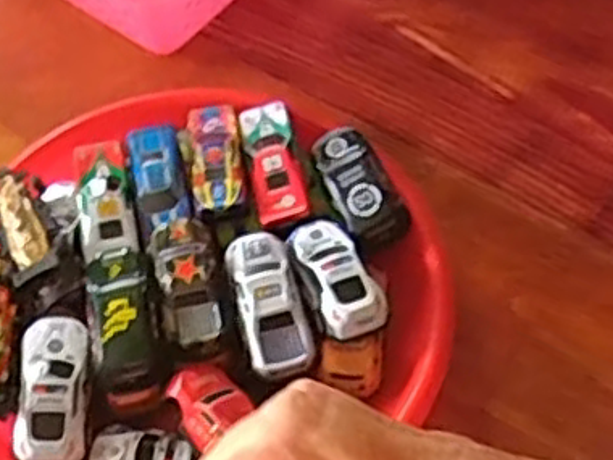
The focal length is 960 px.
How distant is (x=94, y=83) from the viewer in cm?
52.0

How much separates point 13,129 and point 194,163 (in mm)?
117

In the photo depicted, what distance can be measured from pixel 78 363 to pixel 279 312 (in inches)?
3.43

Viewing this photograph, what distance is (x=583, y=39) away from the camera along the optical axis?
540 millimetres

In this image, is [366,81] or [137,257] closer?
[137,257]

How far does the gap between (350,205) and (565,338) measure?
0.11 meters

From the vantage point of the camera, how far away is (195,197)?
1.470ft

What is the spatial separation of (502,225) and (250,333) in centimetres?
14.5

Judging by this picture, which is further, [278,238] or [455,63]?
[455,63]

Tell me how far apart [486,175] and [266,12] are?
0.535ft

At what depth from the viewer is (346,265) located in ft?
1.37

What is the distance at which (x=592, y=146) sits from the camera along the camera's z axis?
1.645 feet

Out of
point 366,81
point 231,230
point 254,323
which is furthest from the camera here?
point 366,81

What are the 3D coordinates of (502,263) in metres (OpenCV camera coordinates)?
(0.093, 0.016, 0.465)

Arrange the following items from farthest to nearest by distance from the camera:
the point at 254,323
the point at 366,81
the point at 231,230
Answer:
the point at 366,81 > the point at 231,230 > the point at 254,323

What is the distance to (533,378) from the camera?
428mm

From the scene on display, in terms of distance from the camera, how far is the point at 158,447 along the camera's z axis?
0.39 meters

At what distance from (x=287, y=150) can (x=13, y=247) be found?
13.5 centimetres

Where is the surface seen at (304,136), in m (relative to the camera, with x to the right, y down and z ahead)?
(-0.001, -0.047, 0.482)

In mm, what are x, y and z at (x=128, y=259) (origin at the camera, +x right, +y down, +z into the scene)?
(-79, 13, 421)

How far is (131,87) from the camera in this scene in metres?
0.52

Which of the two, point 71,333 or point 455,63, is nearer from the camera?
point 71,333

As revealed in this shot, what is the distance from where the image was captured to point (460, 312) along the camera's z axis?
441mm
